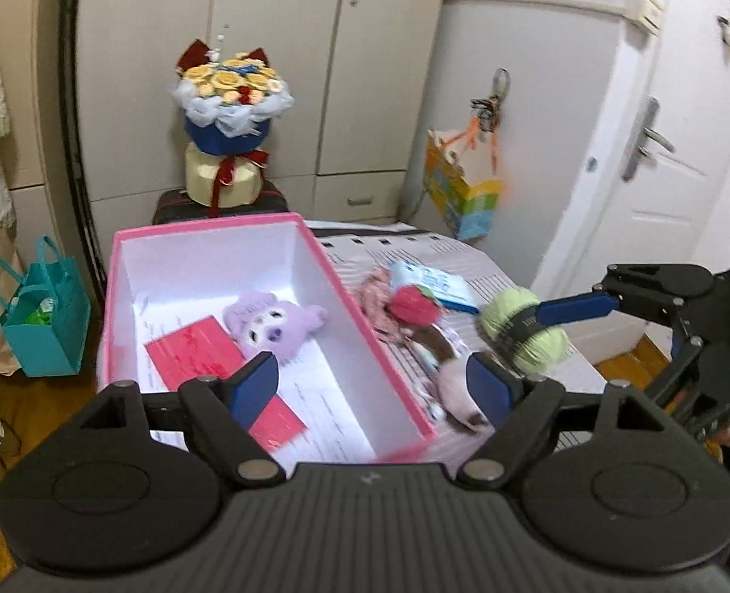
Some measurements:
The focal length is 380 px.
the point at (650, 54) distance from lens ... 54.2 centimetres
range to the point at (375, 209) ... 138.9 centimetres
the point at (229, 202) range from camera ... 86.5 centimetres
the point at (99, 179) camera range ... 83.2 centimetres
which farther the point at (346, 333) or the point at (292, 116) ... The point at (292, 116)
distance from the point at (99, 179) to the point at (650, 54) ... 141.6 centimetres
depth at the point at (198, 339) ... 38.9 centimetres
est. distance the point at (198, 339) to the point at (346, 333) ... 17.1 centimetres
